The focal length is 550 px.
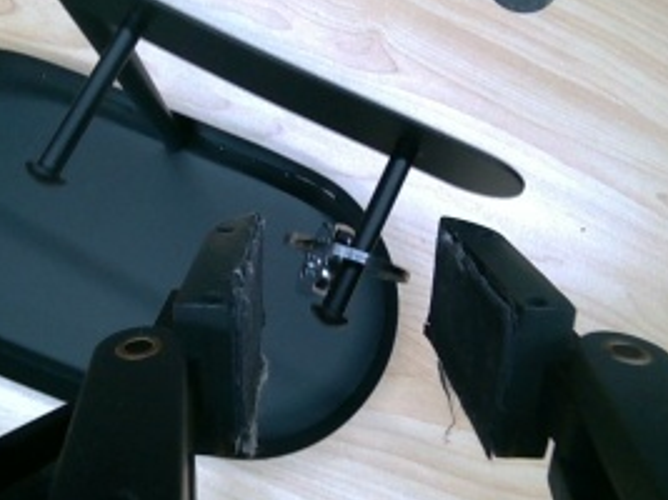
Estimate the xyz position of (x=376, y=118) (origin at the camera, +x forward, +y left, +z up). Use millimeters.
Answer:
(110, -8, 26)

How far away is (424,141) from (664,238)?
28.5 cm

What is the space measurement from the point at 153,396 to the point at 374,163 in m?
0.26

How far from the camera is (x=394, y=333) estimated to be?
298mm

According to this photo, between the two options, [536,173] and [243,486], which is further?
[536,173]

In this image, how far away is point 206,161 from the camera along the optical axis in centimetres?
30.0

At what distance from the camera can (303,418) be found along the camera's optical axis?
0.975 ft

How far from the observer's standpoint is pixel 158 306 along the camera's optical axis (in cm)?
29.2

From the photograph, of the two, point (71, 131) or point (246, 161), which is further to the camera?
point (246, 161)

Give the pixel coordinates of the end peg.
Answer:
[366,243]

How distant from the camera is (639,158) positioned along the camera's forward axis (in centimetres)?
33.5

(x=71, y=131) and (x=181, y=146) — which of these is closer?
(x=71, y=131)

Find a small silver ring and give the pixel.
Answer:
[326,256]

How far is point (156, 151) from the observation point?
0.30m

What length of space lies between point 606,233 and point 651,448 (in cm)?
30.3

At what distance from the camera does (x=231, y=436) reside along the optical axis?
7.9 centimetres

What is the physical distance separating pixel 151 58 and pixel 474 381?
0.28 meters

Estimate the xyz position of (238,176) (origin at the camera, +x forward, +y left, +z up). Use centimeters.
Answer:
(30.2, 5.3, 4.1)

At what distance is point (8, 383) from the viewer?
0.28 metres
